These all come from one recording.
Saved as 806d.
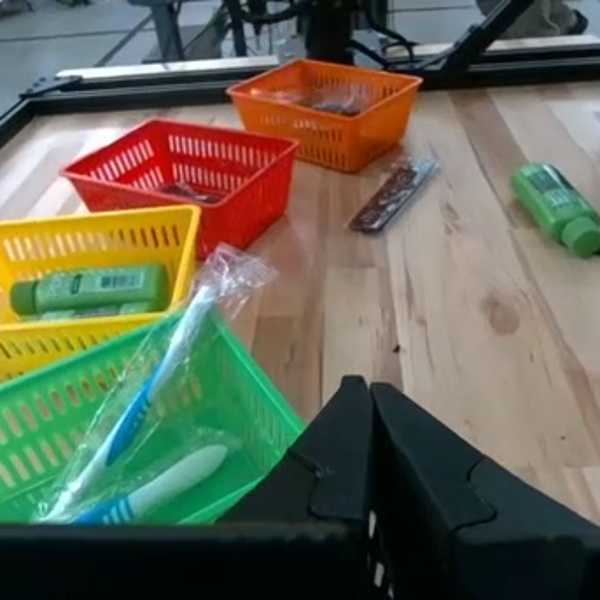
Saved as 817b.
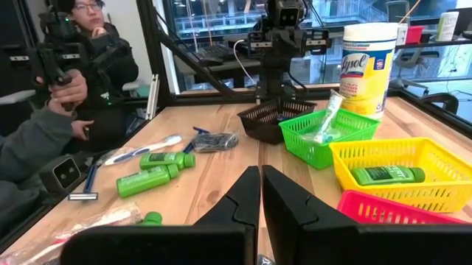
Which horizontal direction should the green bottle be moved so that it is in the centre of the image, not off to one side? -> right
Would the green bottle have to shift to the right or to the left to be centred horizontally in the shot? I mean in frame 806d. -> left
